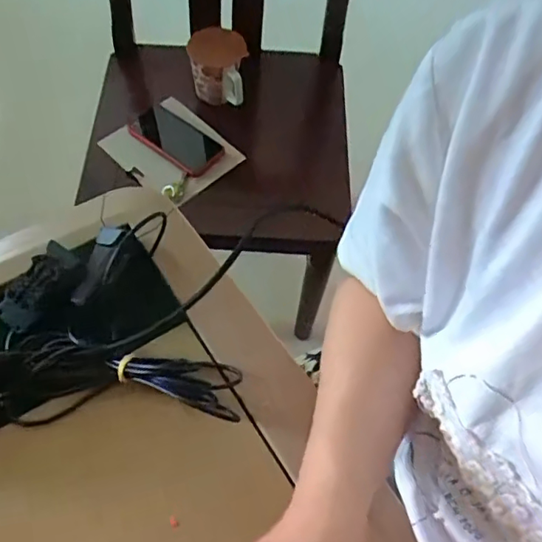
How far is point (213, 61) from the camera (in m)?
0.948
